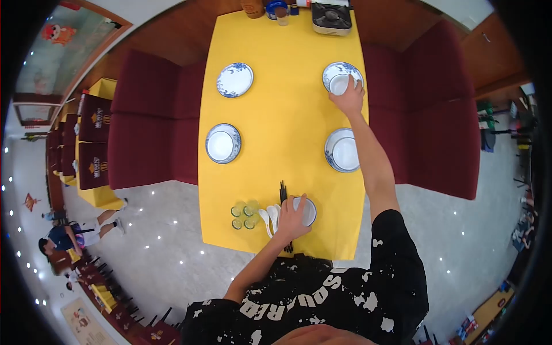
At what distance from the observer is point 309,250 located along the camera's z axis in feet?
2.210

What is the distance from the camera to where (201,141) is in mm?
714

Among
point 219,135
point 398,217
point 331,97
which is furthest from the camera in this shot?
point 219,135

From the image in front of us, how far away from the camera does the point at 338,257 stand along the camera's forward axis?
2.119 feet

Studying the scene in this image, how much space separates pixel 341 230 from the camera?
2.099 ft

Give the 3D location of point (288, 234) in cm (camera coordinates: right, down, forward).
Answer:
(4.4, 19.9, 53.2)

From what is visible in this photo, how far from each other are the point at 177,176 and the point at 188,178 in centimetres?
9.3

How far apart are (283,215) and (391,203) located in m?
0.351

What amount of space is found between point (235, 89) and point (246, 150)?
260mm

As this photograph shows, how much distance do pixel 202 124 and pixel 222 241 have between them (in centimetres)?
52.5

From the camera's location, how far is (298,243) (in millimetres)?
680

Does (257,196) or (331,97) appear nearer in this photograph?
(331,97)

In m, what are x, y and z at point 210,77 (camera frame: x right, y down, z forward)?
(-0.284, -0.411, 0.675)

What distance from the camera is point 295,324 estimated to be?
178 mm

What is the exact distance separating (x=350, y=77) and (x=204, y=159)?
0.650 m

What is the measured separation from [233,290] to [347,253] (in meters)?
0.484

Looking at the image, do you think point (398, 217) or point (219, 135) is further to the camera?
point (219, 135)

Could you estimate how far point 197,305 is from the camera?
0.299 metres

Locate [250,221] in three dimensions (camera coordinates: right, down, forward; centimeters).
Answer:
(-8.8, 19.0, 64.0)

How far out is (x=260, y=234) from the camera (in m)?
0.689

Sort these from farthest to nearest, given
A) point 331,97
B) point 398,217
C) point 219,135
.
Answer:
point 219,135 > point 331,97 > point 398,217

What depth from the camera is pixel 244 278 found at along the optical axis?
428mm
